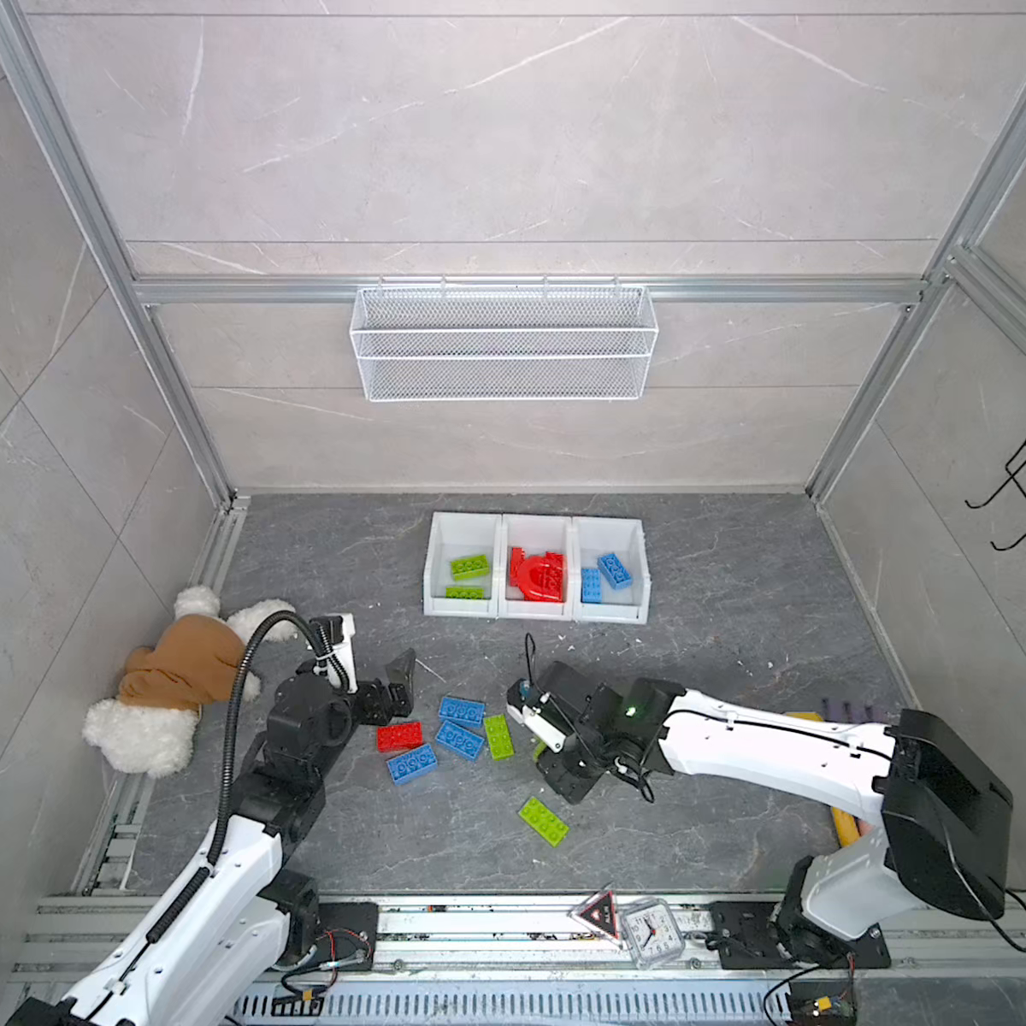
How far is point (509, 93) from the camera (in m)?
0.747
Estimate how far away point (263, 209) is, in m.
0.858
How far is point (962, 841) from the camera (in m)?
0.429
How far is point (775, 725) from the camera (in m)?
0.517
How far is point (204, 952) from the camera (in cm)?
49.0
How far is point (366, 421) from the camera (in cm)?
114.1
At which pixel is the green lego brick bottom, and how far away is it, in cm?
(545, 823), 83.2 cm
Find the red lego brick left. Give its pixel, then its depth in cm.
(391, 737), 89.4 cm
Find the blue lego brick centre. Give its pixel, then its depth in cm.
(454, 738), 89.9 cm
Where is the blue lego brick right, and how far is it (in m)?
(592, 582), 1.073 m
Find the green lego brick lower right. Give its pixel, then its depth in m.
(464, 568), 1.086 m
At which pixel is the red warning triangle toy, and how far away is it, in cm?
(601, 914), 76.3 cm
